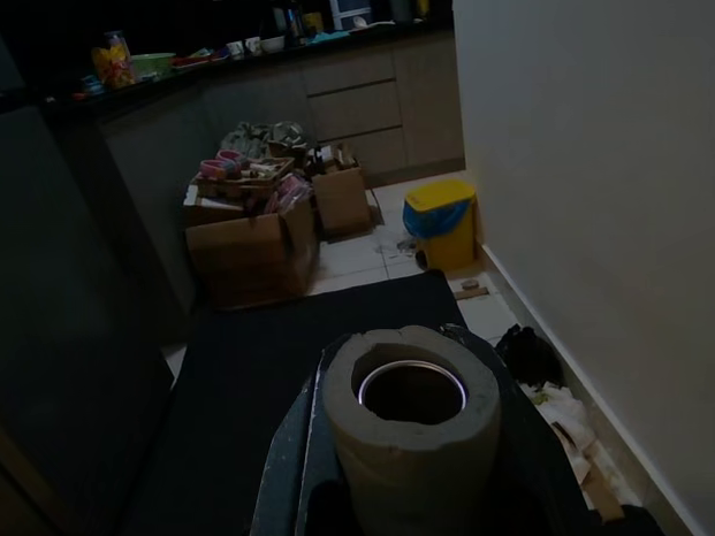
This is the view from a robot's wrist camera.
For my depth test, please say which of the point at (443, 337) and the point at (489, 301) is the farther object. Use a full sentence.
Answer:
In terms of distance to the camera, between the point at (443, 337) and the point at (489, 301) the larger belongs to the point at (489, 301).
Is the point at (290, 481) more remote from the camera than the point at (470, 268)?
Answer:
No.
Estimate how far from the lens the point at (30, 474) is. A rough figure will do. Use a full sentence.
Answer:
The point at (30, 474) is at a depth of 856 mm.
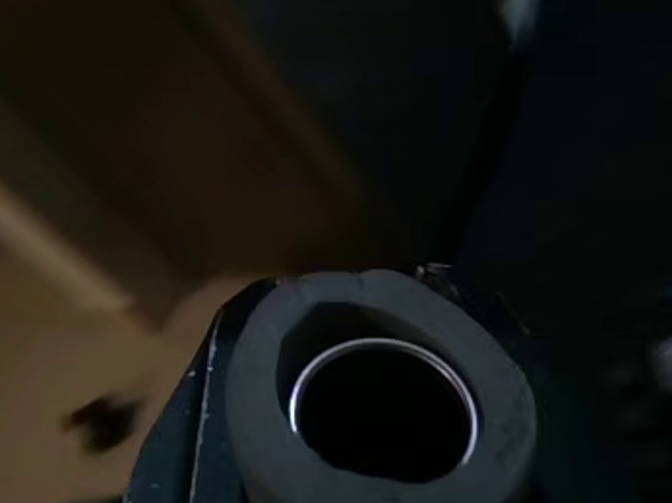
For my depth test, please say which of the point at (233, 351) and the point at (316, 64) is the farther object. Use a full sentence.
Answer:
In terms of distance to the camera, between the point at (233, 351) and the point at (316, 64) the larger belongs to the point at (316, 64).
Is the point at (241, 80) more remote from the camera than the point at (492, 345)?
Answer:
Yes.
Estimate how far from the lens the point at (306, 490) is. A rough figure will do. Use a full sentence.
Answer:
The point at (306, 490) is at a depth of 63 mm.
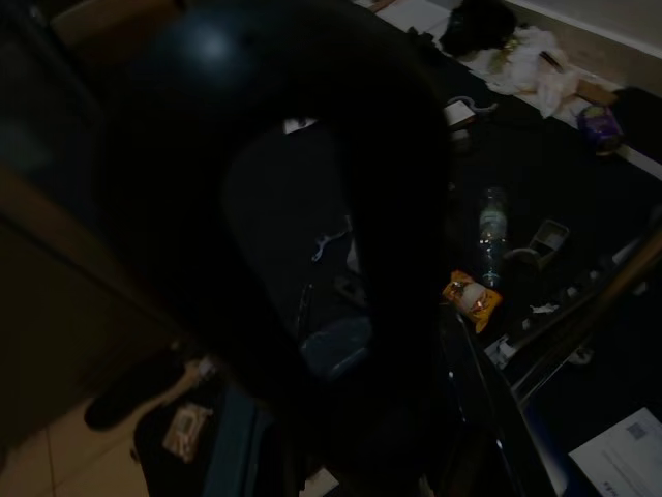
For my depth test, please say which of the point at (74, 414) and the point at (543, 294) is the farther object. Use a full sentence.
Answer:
In terms of distance to the camera, between the point at (74, 414) and the point at (543, 294) the larger belongs to the point at (74, 414).
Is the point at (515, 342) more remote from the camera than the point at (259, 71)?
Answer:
Yes.
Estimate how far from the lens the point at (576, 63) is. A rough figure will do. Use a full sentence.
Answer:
The point at (576, 63) is at a depth of 988 mm.
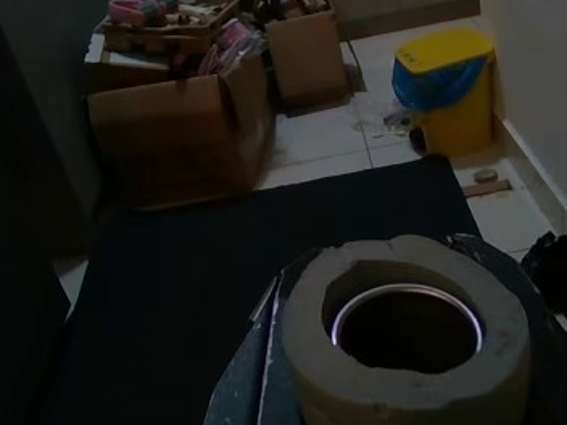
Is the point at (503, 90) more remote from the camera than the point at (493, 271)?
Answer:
Yes.
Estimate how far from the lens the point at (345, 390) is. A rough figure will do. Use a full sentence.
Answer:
The point at (345, 390) is at a depth of 65 mm.
